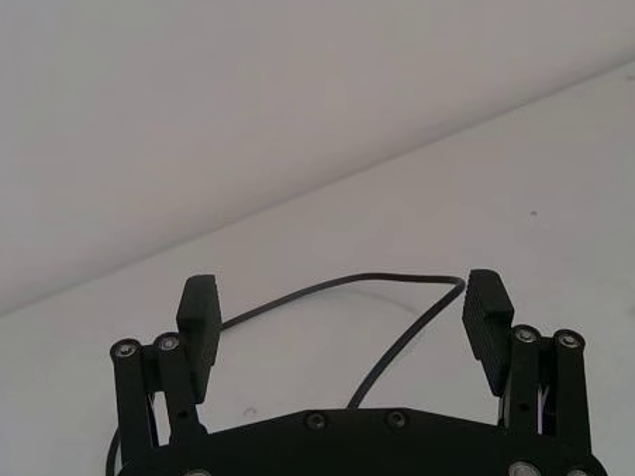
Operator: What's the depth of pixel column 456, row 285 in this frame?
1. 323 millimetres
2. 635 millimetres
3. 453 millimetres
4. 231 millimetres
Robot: 3.
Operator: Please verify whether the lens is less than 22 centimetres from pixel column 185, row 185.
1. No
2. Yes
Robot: 1.
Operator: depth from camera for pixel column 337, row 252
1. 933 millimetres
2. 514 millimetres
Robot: 2.
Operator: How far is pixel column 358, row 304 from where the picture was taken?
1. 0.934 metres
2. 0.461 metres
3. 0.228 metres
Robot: 2.
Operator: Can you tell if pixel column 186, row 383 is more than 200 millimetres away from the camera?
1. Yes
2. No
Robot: 2.
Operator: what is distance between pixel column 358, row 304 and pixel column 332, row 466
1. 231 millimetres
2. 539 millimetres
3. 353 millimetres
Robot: 3.
